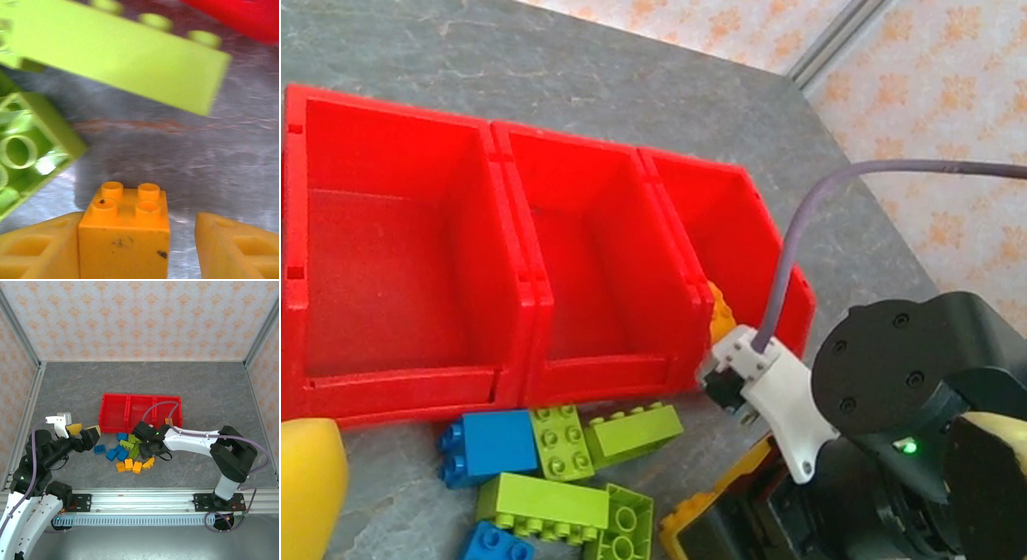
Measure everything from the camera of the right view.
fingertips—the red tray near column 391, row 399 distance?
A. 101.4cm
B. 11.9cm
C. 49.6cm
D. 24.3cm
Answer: D
